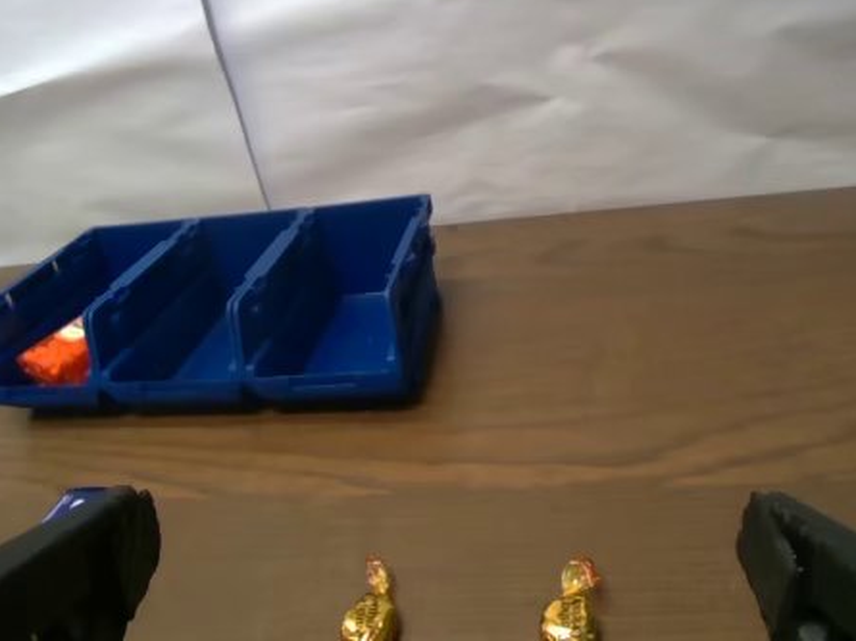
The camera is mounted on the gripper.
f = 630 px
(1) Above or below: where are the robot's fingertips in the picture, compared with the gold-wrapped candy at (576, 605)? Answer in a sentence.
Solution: The robot's fingertips appear above the gold-wrapped candy at (576, 605) in the picture.
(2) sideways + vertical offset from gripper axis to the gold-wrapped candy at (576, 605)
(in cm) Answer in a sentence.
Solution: Move 4 cm to the right and 14 cm down.
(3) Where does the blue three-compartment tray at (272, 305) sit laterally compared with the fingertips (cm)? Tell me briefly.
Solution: 12 cm to the left, approximately.
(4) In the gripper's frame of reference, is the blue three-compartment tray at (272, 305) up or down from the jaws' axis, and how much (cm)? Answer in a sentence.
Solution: For the arm to point straight at the blue three-compartment tray at (272, 305), its up/down shift in the end effector's frame is 12 cm down.
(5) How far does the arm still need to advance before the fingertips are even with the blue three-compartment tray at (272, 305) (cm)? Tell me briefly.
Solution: The blue three-compartment tray at (272, 305): 28 cm.
